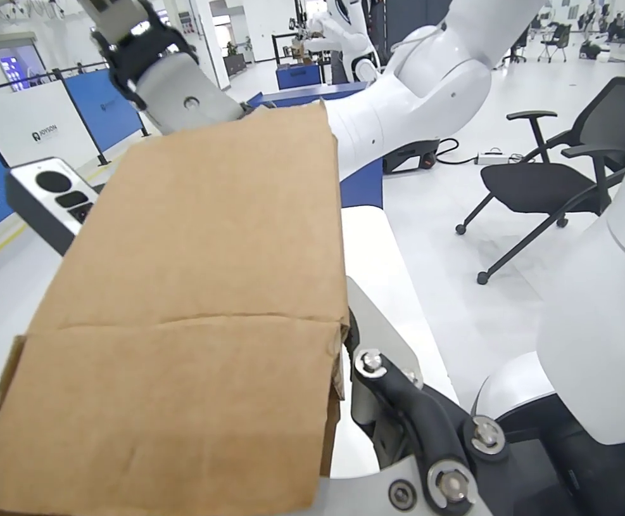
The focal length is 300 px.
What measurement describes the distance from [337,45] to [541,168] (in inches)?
64.74

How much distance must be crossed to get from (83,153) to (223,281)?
478.0 centimetres

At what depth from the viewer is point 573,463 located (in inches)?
22.12

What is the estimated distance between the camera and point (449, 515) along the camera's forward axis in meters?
0.049

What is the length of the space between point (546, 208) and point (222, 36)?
7.674m

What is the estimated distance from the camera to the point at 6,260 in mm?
2371

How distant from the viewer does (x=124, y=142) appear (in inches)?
176.83

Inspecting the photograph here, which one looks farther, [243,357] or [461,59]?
[461,59]

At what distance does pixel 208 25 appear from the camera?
6.130 m

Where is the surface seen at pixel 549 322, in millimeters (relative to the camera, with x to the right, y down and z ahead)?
(273, 73, 319)

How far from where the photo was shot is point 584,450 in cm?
56.6

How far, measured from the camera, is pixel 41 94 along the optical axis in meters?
3.309

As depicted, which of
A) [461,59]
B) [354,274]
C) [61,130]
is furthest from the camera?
[61,130]

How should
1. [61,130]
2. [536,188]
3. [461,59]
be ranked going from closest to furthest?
[461,59], [536,188], [61,130]

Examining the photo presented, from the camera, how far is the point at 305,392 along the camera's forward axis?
5.9 cm

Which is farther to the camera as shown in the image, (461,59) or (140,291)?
(461,59)

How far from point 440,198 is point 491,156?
82.2 cm

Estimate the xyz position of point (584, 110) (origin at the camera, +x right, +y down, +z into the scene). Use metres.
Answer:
(1.222, -0.674, 1.261)

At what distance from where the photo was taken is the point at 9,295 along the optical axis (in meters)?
1.981

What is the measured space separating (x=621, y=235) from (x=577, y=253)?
6.0 centimetres

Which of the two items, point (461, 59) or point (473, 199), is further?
point (473, 199)

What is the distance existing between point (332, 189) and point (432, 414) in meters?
0.067

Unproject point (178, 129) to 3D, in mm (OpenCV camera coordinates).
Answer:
(-77, -74, 184)
